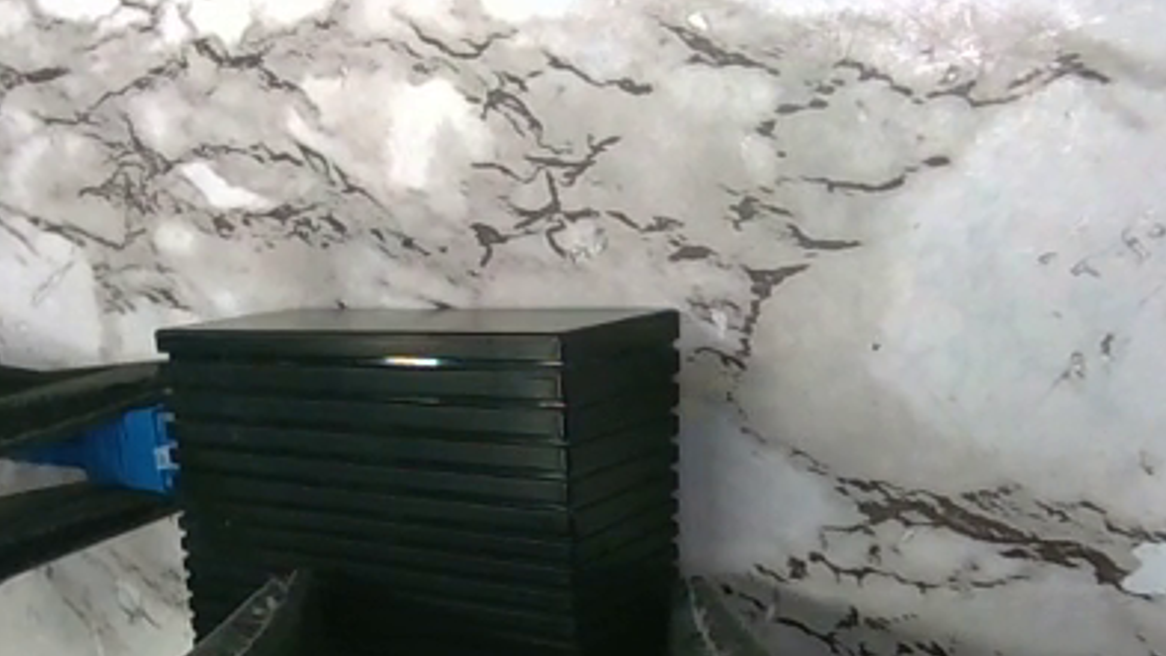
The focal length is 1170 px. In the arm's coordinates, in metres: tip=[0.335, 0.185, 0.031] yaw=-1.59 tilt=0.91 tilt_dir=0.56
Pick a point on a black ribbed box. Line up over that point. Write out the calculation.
Black ribbed box: pixel (467, 470)
Spot straight below the gripper: (500, 603)
Gap right in the picture ~ 0.005 m, ignoring height (the point only appears left of the landing spot because of the viewpoint)
Gap up in the picture ~ 0.019 m
Picture right, in the arm's axes = (cos(yaw), sin(yaw)) = (cos(-1.59), sin(-1.59)) = (-0.019, -1.000)
Picture up, in the arm's axes = (-sin(yaw), cos(yaw)) = (1.000, -0.019)
Move = gap right * picture right + gap up * picture up = 0.005 * (-0.019, -1.000) + 0.019 * (1.000, -0.019) = (0.019, -0.005) m
Target = tip + move = (0.335, 0.185) + (0.019, -0.005) = (0.354, 0.180) m
Length of the move = sqrt(0.019**2 + (-0.005)**2) = 0.01965 m
Already lined up (within 0.02 m)? 0.01965 < 0.02, so yes
